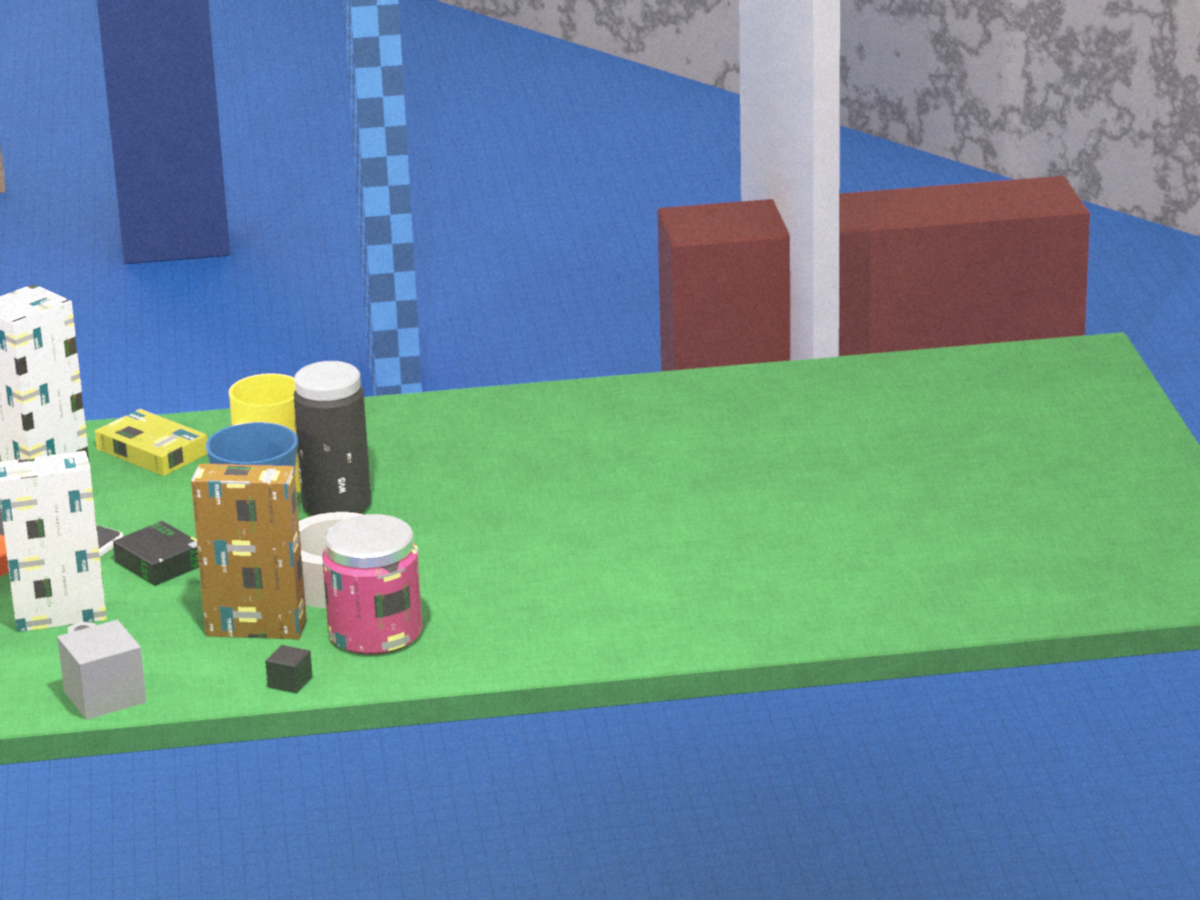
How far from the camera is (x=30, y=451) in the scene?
3.31 metres

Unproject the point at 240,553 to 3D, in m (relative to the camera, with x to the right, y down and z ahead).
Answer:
(-0.332, 0.095, 3.035)

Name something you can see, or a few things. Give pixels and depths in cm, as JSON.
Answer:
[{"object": "block", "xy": [288, 668], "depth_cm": 297.3}, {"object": "jar", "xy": [331, 439], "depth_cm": 323.2}]

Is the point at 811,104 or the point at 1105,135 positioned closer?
the point at 811,104

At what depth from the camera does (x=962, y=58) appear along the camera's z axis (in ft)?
18.48

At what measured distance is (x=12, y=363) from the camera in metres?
3.27

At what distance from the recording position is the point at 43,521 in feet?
10.02

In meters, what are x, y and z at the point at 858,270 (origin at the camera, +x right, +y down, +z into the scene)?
(0.368, -0.256, 4.686)

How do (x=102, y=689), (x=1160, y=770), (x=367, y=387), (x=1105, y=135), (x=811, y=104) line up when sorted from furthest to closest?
(x=1105, y=135) → (x=367, y=387) → (x=811, y=104) → (x=1160, y=770) → (x=102, y=689)

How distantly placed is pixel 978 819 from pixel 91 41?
3.15m

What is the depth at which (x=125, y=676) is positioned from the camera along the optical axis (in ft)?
9.70

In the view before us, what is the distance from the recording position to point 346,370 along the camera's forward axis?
10.645 feet

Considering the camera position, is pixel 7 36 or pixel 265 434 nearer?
pixel 265 434

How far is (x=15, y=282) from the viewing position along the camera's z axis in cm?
537.6

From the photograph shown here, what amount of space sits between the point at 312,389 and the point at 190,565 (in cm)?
20.8

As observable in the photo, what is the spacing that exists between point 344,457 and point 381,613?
0.27 meters

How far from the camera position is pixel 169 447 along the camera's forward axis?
338.4 cm

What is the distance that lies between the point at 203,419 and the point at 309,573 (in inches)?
17.14
